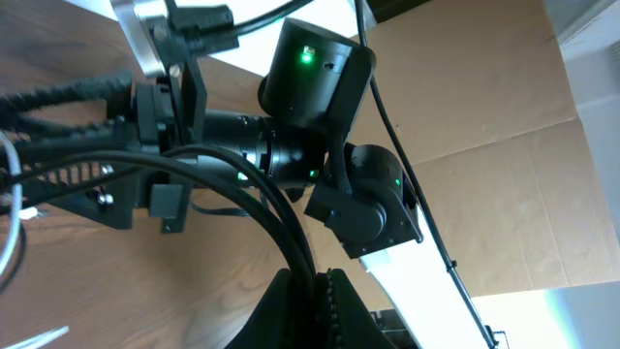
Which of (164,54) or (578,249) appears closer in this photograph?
(164,54)

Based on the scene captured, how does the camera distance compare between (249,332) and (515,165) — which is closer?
(249,332)

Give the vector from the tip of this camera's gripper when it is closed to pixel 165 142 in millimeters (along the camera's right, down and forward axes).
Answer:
(-88, -54, 94)

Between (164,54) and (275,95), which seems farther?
(275,95)

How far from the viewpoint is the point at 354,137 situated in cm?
94.7

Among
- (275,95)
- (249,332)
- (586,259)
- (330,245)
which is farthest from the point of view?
(330,245)

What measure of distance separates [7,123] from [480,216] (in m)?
0.914

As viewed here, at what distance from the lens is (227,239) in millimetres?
667

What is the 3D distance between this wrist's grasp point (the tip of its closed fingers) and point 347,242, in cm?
14.1

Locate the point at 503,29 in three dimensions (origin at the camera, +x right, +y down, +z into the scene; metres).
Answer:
(0.473, -0.360, 0.772)

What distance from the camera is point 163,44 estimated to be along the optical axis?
0.158m

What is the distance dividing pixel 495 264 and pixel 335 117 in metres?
0.817

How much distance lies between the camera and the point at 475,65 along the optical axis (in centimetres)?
80.3

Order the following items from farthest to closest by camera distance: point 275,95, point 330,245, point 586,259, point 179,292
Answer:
point 330,245 > point 586,259 > point 179,292 > point 275,95

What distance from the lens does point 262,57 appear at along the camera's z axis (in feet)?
2.929

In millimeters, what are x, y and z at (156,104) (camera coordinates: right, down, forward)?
(-97, -44, 195)

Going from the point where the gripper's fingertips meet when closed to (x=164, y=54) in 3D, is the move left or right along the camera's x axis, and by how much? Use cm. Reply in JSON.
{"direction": "left", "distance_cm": 7.6}

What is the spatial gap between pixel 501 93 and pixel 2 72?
94.8 centimetres

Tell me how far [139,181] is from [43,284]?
12.06 inches

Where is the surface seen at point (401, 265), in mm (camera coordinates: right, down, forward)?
(69, 70, 244)

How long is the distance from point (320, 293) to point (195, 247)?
0.553m

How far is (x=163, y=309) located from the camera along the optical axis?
48.8 centimetres

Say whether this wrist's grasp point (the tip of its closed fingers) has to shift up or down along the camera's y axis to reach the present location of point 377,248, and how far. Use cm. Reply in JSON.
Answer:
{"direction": "down", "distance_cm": 2.1}

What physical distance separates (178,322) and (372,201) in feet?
1.465

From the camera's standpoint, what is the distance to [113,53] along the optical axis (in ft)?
1.737

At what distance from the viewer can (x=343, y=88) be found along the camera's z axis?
207 millimetres

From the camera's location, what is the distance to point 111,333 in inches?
16.19
